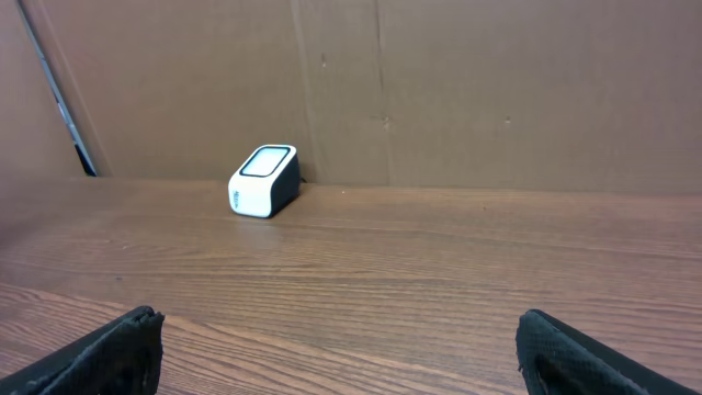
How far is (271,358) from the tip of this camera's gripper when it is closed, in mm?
265

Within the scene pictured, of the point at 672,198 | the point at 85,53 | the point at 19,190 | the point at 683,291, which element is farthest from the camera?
the point at 19,190

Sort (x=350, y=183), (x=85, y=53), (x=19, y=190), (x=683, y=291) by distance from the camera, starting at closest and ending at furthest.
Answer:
(x=683, y=291), (x=350, y=183), (x=85, y=53), (x=19, y=190)

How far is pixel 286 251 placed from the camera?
488 mm

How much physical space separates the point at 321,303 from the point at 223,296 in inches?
4.75

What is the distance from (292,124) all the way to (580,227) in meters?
0.495

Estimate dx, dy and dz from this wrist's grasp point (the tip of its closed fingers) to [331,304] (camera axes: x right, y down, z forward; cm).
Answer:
(-1.7, 8.1, 28.5)

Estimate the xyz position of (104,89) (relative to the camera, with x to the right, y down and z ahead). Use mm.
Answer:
(-583, -256, 845)

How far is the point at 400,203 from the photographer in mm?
583

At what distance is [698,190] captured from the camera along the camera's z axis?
49.4 centimetres

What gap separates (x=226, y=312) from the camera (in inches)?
15.27

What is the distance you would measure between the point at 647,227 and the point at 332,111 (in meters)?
0.484

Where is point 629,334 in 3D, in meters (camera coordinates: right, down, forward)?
(0.241, 0.118, 0.302)

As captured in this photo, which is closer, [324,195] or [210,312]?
[210,312]

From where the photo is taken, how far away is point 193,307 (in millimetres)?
400

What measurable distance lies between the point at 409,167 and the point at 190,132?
0.496m

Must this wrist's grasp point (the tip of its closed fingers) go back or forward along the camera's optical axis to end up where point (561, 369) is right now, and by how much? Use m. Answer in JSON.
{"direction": "back", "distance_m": 0.018}

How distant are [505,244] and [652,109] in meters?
0.276

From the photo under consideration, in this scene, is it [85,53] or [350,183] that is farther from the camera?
[85,53]

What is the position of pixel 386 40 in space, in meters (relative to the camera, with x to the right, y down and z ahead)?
(0.060, -0.242, 0.551)

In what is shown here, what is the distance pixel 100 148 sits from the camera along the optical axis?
37.68 inches

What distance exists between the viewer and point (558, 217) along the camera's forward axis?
48.4 cm

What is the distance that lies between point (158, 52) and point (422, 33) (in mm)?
545

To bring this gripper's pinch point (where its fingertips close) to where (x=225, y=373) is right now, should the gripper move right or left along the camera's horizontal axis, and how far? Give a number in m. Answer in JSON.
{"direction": "left", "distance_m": 0.108}

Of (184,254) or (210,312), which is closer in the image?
(210,312)

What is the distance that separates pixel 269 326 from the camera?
1.184 feet

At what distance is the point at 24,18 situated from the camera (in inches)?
33.90
